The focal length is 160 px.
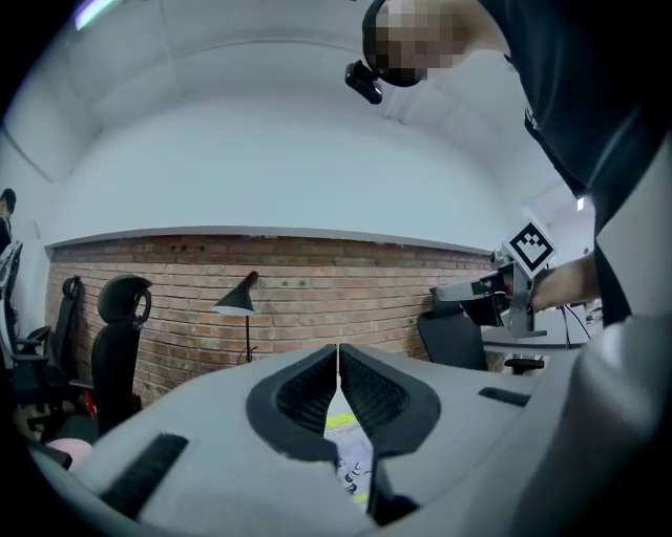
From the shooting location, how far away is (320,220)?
704 millimetres

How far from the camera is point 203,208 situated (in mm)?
585

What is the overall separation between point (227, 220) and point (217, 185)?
231 mm

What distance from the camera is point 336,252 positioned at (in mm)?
839

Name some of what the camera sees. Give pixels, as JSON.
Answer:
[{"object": "book", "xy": [352, 463]}]

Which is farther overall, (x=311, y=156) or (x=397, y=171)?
(x=397, y=171)

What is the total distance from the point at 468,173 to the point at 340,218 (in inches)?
68.19

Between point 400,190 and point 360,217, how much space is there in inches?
15.21

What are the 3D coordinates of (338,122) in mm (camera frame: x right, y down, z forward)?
(26, -1101, 945)

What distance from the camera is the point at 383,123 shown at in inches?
42.81

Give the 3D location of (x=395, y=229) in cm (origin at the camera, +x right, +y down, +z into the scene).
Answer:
(31.9, -20.3, 79.7)

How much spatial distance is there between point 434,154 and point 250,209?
161.2cm

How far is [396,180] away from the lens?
0.903m

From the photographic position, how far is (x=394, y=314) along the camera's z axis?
2.733 feet

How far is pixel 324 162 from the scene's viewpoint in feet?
2.634

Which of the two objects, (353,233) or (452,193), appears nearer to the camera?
(353,233)

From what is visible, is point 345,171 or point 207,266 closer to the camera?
point 207,266

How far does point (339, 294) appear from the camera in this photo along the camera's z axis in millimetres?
790
